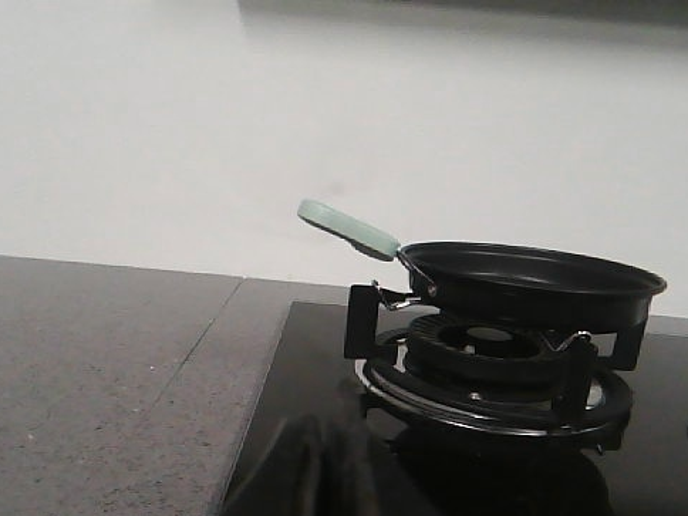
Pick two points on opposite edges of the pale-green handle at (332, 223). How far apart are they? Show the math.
True span ~ 6.5 cm
Edge pixels: (298, 208), (396, 252)
Span in pixels = sqrt((396 - 298)**2 + (252 - 208)**2) = 107 px
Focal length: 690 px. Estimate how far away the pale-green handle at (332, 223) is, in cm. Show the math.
Depth = focal length * true span / span in pixels = 690 * 6.5 / 107 = 41.9 cm
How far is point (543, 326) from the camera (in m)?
0.398
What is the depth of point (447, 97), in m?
0.691
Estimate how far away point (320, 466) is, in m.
0.113
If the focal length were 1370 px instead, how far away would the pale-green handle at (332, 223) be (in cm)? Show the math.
Depth = focal length * true span / span in pixels = 1370 * 6.5 / 107 = 83.2 cm
